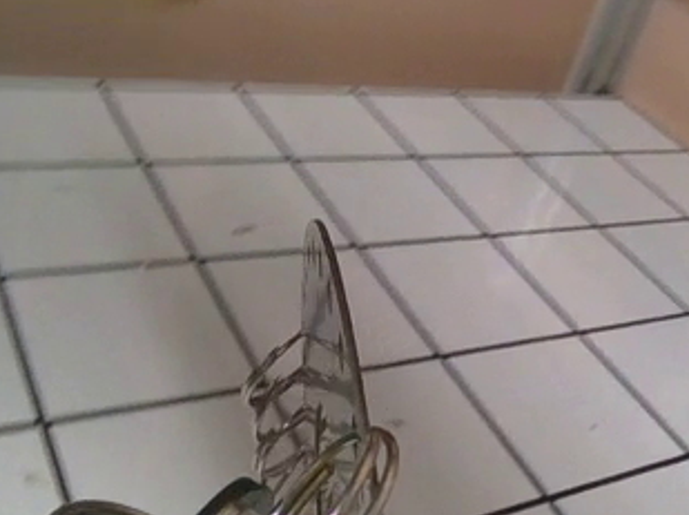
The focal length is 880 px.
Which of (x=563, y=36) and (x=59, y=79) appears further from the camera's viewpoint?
(x=563, y=36)

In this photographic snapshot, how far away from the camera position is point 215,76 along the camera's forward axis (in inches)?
28.78

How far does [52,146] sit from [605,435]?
36.1 centimetres

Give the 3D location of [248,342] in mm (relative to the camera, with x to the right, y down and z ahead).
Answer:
(-47, 42, 438)

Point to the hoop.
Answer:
(308,415)

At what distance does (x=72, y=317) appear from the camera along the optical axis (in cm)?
42.3

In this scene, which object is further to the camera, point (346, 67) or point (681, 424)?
point (346, 67)

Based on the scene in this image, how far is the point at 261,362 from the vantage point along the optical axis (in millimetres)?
424

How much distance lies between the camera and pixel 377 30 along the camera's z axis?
779 mm

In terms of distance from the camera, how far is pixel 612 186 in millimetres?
693

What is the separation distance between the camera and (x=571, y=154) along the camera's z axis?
723 mm

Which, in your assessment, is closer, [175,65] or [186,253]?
[186,253]

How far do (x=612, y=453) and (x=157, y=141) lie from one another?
1.115 ft

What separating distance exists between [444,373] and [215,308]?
122 mm

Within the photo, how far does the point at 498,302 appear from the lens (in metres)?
0.520

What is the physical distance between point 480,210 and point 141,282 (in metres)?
0.251

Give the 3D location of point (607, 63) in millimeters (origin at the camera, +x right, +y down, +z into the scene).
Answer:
(273, -201, 909)

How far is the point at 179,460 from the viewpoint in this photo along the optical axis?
367mm
